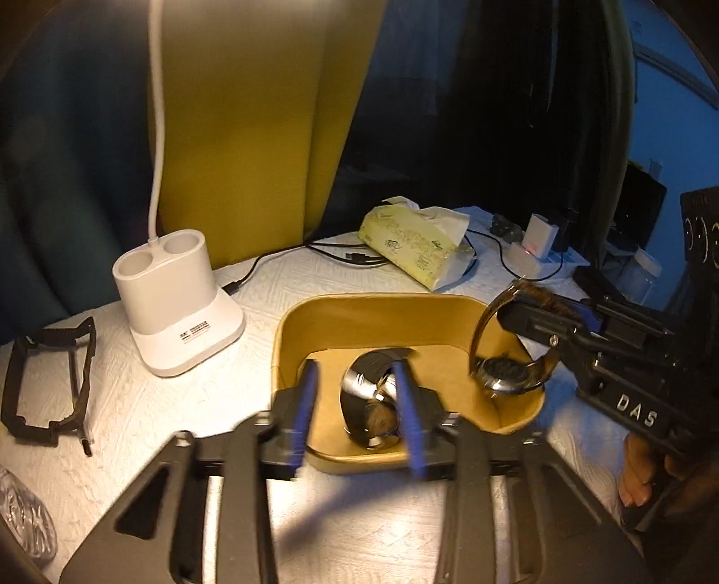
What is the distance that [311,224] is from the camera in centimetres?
35.8

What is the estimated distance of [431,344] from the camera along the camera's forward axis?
232 millimetres

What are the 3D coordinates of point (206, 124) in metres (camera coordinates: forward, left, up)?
(0.186, 0.134, 0.152)

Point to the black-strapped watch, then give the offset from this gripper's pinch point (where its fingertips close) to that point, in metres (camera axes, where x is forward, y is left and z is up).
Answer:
[372,404], offset (-0.015, -0.008, -0.014)

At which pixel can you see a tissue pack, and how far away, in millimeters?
(414, 242), 288 millimeters

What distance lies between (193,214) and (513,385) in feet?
1.022

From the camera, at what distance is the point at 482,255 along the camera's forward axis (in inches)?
15.48

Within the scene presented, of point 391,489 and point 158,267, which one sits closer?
point 391,489

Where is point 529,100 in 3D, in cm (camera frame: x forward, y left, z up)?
(62.8, -58.8, 65.9)

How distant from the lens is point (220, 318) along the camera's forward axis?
0.221 meters

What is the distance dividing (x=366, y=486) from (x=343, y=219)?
0.357 m

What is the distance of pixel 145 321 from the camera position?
0.182 meters

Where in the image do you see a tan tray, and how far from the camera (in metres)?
(359, 314), 0.203 metres

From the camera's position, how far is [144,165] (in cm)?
19.3

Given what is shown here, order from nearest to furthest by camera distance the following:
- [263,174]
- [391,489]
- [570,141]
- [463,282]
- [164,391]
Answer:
[391,489], [164,391], [263,174], [463,282], [570,141]

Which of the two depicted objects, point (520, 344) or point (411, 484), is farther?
point (520, 344)

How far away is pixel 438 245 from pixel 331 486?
9.63 inches

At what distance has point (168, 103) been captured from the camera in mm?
154

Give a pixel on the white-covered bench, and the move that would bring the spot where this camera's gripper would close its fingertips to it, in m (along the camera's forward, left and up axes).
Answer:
[188, 404], offset (0.031, 0.120, -0.045)

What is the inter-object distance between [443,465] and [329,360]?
151 mm

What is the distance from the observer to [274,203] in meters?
0.285
